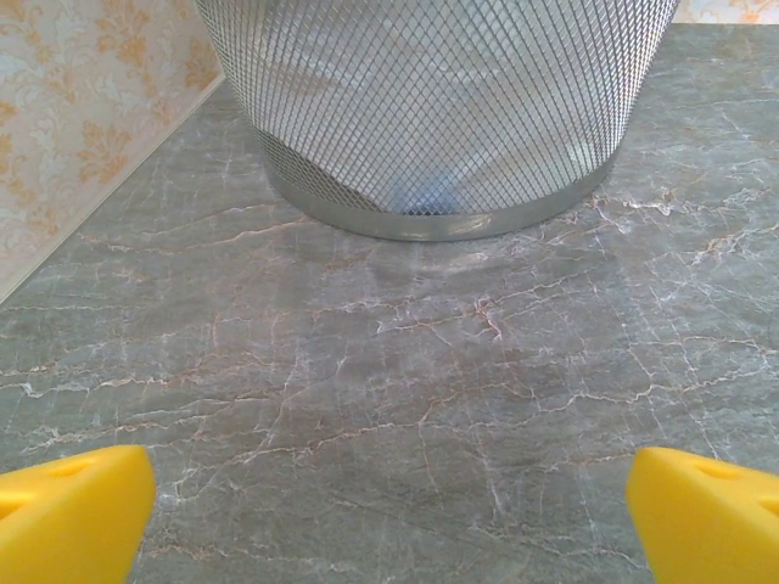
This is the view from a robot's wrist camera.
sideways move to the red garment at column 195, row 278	no red garment in this image
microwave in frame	NO
